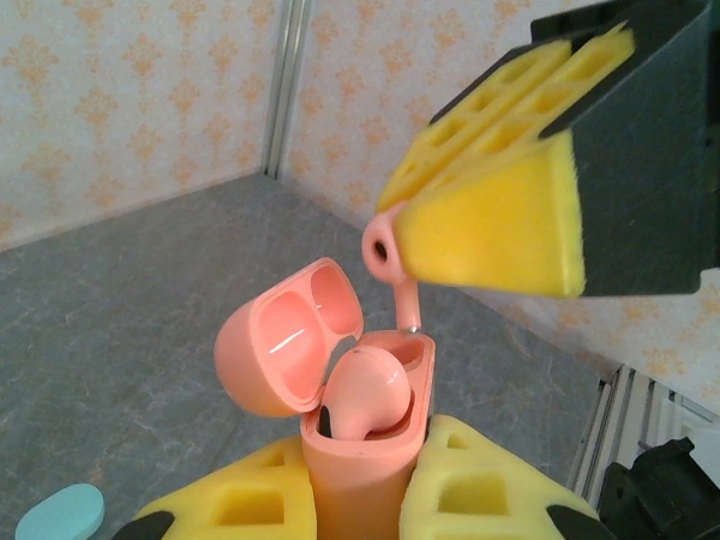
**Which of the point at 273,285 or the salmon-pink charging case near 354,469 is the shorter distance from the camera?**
salmon-pink charging case near 354,469

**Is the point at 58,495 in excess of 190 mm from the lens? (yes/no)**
yes

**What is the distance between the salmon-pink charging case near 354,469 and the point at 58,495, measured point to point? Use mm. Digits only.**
403

